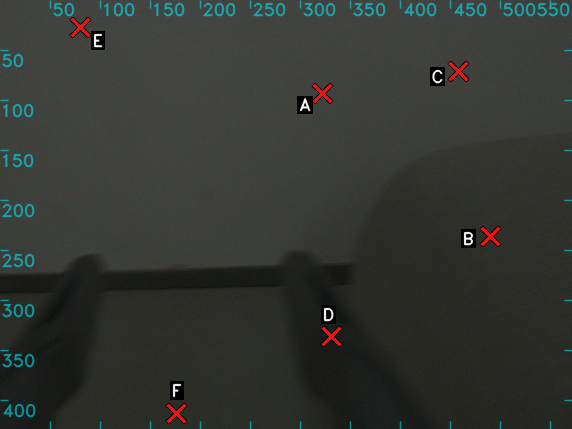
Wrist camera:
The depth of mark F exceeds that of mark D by 54.9cm.
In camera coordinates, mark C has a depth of 72.7cm.
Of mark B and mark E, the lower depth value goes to mark B.
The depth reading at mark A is 72.5cm.
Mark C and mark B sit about 39.4cm from each other.
